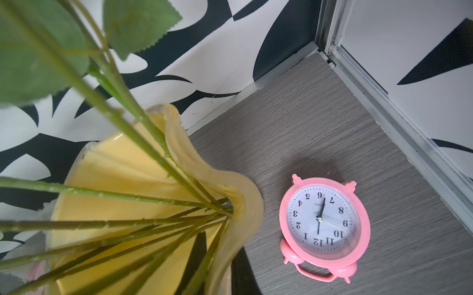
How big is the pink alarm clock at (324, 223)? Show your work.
True span ≈ 13.6 cm
Edge pixels: (318, 279), (330, 179)
Span in pixels = √((330 − 318)² + (279 − 179)²) = 101 px
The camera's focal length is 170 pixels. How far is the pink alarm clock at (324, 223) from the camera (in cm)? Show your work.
Distance from the camera = focal length × true span / span in pixels = 170 × 13.6 / 101 = 22.9 cm
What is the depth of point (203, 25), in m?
0.224
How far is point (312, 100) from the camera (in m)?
0.294
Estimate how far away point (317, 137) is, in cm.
27.7
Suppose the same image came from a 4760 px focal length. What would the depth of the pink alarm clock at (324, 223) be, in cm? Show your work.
Distance from the camera = focal length × true span / span in pixels = 4760 × 13.6 / 101 = 641.0 cm
